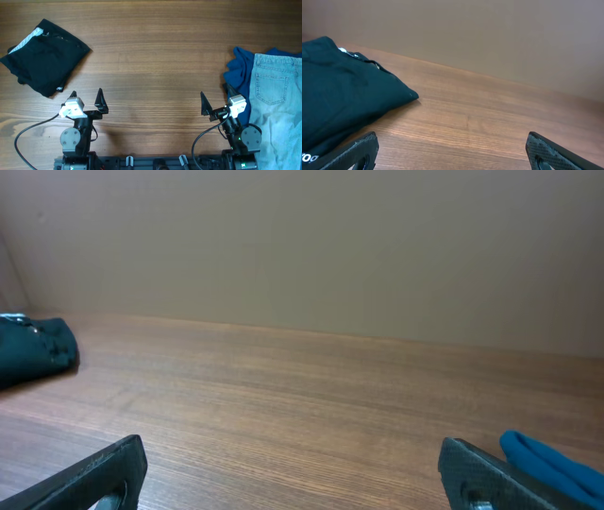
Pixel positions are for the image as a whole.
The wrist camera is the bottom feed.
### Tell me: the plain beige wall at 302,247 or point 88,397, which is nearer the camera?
point 88,397

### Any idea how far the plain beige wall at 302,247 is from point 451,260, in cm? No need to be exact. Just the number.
27

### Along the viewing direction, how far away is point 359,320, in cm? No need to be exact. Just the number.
63

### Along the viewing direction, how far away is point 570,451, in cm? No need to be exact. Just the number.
34

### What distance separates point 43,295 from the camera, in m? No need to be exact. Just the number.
0.86

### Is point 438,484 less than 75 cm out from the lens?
yes

